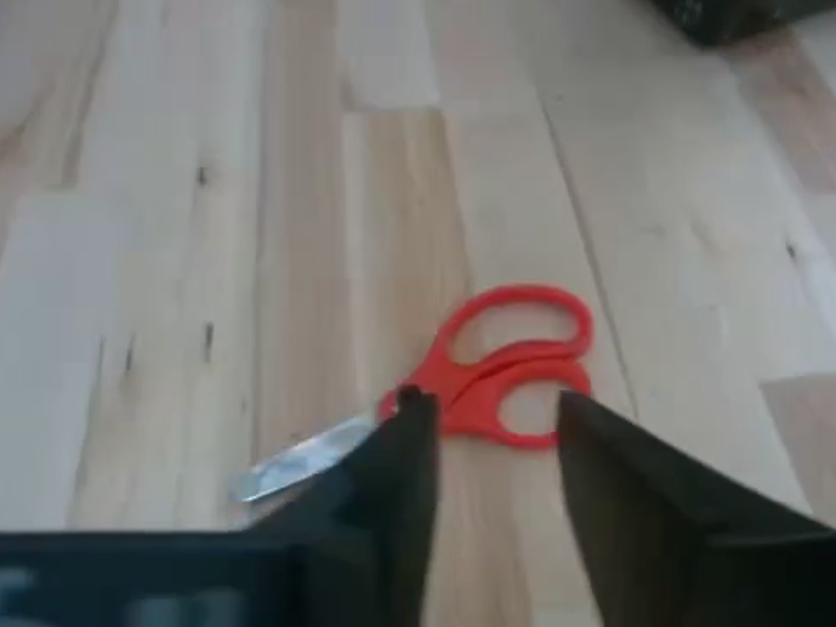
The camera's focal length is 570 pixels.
(1) Given the gripper's current pointing direction, how far ahead of the fingertips is the pink scissors at pixel (469, 385)?
a. 53.5 centimeters
b. 6.8 centimeters
c. 13.5 centimeters
d. 26.9 centimeters
Solution: b
(2) Gripper aimed at the pink scissors at pixel (469, 385), within 1 centimeter?
a. No
b. Yes
Solution: a
